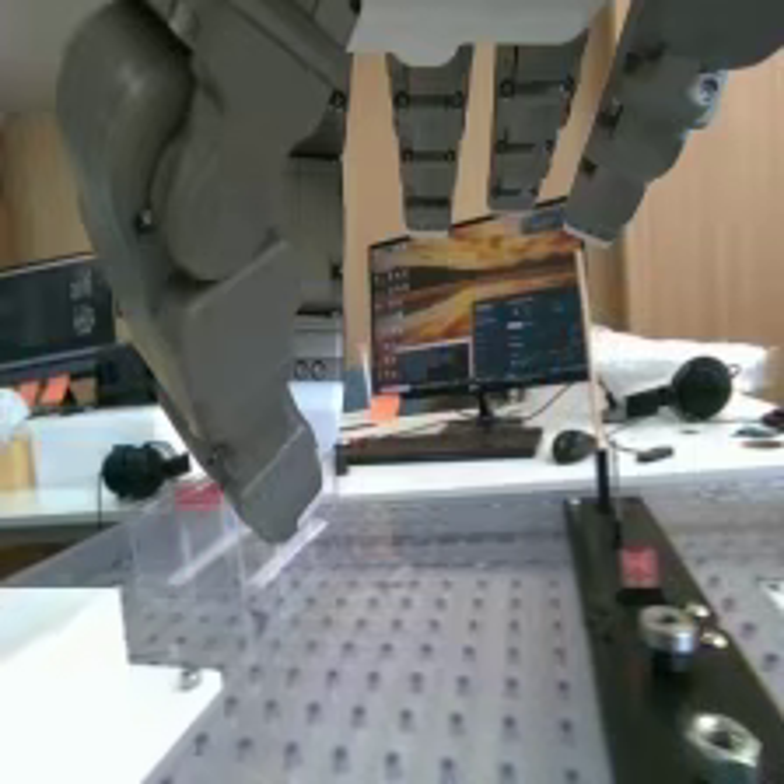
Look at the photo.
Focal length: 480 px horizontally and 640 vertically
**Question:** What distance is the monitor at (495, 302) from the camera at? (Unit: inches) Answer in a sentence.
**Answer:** From the viewpoint of this photo, the monitor at (495, 302) is 45 inches away.

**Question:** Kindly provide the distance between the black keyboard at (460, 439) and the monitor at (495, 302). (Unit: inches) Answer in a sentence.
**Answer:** Measured in 3D, the distance from the black keyboard at (460, 439) to the monitor at (495, 302) is 11 inches.

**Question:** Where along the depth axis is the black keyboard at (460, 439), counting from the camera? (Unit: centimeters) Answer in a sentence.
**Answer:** From where the picture was taken, the black keyboard at (460, 439) is about 107 centimeters away.

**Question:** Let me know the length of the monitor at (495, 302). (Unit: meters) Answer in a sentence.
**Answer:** Physically, the monitor at (495, 302) is about 0.51 meters in length.

